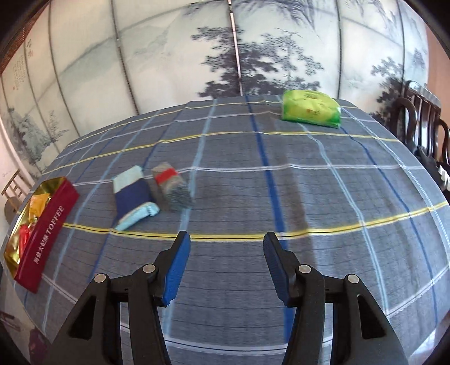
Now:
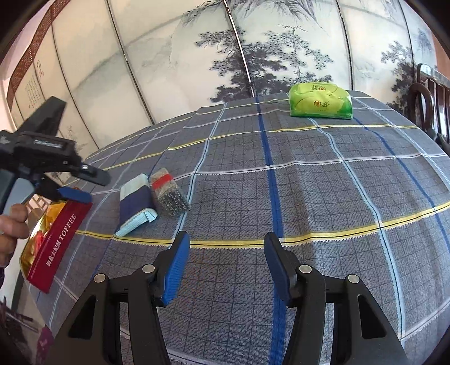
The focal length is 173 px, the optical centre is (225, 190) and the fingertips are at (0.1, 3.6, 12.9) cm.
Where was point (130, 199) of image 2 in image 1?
[126, 192]
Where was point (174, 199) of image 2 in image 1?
[180, 193]
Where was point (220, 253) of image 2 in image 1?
[229, 245]
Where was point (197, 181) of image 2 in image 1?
[198, 177]
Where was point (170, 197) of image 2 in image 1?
[176, 192]
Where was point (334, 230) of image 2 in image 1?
[326, 227]
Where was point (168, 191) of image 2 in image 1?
[174, 186]
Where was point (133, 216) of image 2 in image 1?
[134, 210]
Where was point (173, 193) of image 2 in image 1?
[179, 188]
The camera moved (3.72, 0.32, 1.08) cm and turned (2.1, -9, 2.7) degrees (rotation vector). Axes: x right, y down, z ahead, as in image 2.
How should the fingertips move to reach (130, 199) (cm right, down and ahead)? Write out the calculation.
Same point in image 1: (126, 192)
Lens distortion: significant, but it mostly cancels in the depth
Without the rotation = (126, 192) rotated by (-2.1, 9, -2.7) degrees = (160, 202)
Parallax in x = 160 - 130 = 30 px
Pixels from centre = 160 - 225 = -65 px
Depth = (focal length × move right - pixels from centre × move ahead) / parallax = (173 × 3.72 - (-65) × 1.08) / 30 = (643.56 - (-70.2)) / 30 = 713.76 / 30 = 23.8 cm
Right of the camera ≈ -14.7 cm
Down from the camera ≈ 1.4 cm
Offset = (right, down, depth) - fingertips = (-14.7, 1.4, 23.8) - (0.1, 3.6, 12.9) = (-14.8, -2.2, 10.9) cm
Between the fingers? no
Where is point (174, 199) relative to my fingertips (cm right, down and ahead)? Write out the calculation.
Same point in image 1: (180, 193)
Lens distortion: small
Without the rotation = (180, 193) rotated by (-2.1, 9, -2.7) degrees = (208, 201)
Parallax in x = 208 - 174 = 34 px
Pixels from centre = 208 - 225 = -17 px
Depth = (focal length × move right - pixels from centre × move ahead) / parallax = (173 × 3.72 - (-17) × 1.08) / 34 = (643.56 - (-18.36)) / 34 = 661.92 / 34 = 19.5 cm
Right of the camera ≈ -5.9 cm
Down from the camera ≈ 1.0 cm
Offset = (right, down, depth) - fingertips = (-5.9, 1.0, 19.5) - (0.1, 3.6, 12.9) = (-6.0, -2.6, 6.6) cm
Between the fingers? no
